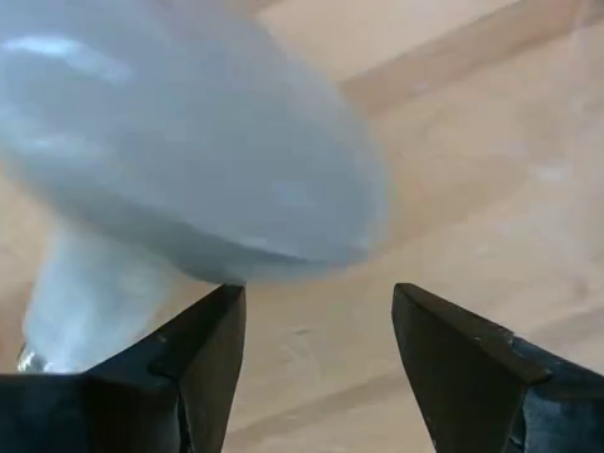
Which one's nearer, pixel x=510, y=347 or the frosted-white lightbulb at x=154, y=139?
pixel x=510, y=347
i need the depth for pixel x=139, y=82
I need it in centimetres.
approx. 12.8 centimetres
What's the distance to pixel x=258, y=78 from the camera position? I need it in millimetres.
approx. 134 millimetres
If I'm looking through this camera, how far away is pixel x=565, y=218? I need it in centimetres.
approx. 15.4 centimetres
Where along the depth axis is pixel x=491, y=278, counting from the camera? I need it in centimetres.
approx. 15.5 centimetres
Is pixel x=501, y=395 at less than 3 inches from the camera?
yes
